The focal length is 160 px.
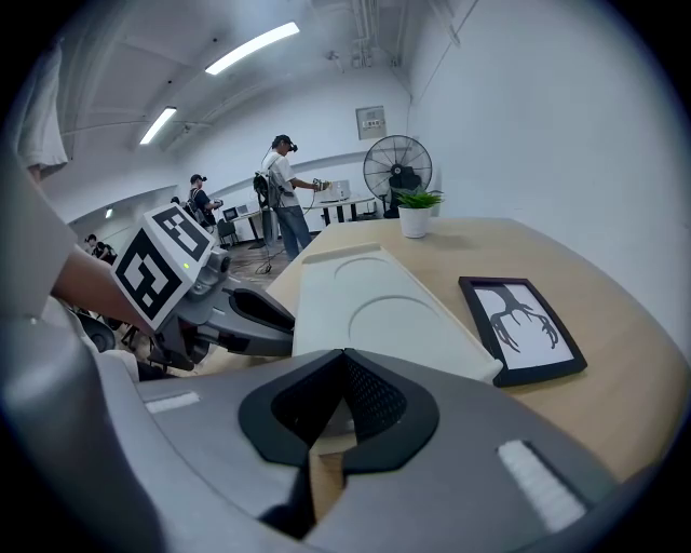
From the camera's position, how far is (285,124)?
223.5cm

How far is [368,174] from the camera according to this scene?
181.9cm

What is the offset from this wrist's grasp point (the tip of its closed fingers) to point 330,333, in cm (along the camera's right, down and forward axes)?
(-0.6, 0.1, 3.0)

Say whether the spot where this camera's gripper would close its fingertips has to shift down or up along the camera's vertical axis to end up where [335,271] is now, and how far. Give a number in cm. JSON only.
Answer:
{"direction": "up", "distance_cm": 5.2}

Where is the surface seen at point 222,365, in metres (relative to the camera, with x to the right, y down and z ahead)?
(-0.180, 0.138, 0.184)

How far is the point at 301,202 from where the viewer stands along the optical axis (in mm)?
2964

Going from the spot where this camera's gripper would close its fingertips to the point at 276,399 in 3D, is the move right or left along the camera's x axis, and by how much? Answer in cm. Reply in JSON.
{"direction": "left", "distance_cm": 2.0}

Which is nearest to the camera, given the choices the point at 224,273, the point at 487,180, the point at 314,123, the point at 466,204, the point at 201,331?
the point at 201,331

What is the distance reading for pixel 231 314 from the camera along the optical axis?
138mm

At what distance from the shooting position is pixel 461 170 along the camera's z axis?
108.6cm

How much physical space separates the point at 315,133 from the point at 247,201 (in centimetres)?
196.4

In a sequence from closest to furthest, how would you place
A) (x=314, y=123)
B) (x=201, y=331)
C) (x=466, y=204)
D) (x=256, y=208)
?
(x=201, y=331)
(x=466, y=204)
(x=314, y=123)
(x=256, y=208)

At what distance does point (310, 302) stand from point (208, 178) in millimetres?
4750

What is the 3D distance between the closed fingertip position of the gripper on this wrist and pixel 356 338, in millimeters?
26

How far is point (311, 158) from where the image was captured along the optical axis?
2.511m

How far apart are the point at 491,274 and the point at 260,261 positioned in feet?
9.531

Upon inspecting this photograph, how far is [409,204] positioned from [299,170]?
2929mm

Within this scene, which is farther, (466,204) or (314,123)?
(314,123)

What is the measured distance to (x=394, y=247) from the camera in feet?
1.515

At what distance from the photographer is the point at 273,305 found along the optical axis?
0.191 meters

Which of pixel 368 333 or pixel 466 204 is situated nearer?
pixel 368 333

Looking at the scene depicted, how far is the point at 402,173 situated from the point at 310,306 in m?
2.171

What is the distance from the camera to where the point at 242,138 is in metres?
2.393

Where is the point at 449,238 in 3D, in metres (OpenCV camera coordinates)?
(0.338, -0.108, 0.476)

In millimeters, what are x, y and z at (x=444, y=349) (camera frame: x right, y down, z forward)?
(71, 57, 102)

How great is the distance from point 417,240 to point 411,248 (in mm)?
75
